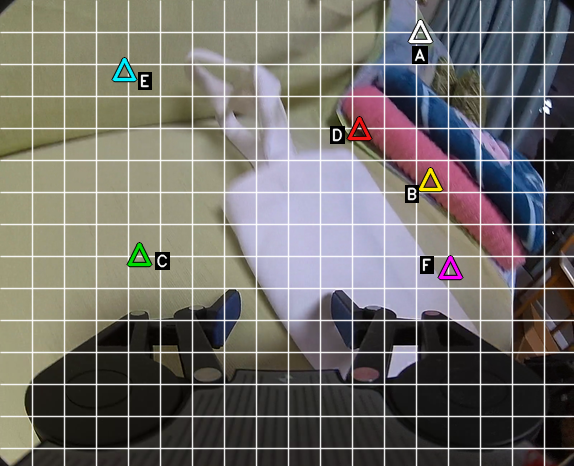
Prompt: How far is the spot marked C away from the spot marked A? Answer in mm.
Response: Approximately 752 mm.

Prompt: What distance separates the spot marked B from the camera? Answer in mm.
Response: Approximately 429 mm.

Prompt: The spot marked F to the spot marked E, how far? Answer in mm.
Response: Approximately 490 mm.

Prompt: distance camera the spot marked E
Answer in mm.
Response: Approximately 225 mm.

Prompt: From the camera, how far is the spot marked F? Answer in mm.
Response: Approximately 317 mm.

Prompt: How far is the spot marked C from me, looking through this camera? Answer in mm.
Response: Approximately 175 mm.

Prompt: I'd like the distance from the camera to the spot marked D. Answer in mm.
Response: Approximately 509 mm.

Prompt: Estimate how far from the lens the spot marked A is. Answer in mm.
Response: Approximately 470 mm.

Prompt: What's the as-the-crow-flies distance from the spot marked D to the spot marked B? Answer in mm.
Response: Approximately 182 mm.

